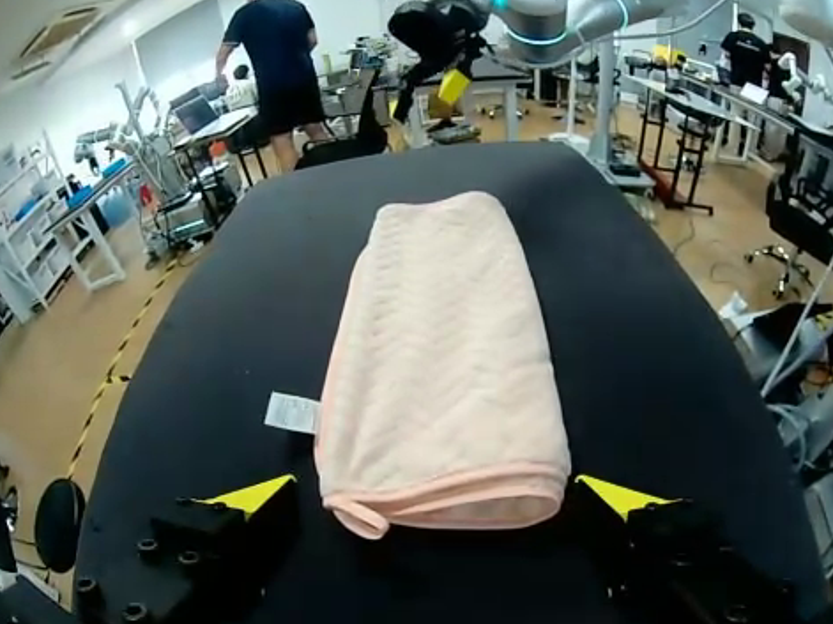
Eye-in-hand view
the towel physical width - 16.3 cm
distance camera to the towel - 26.1 cm
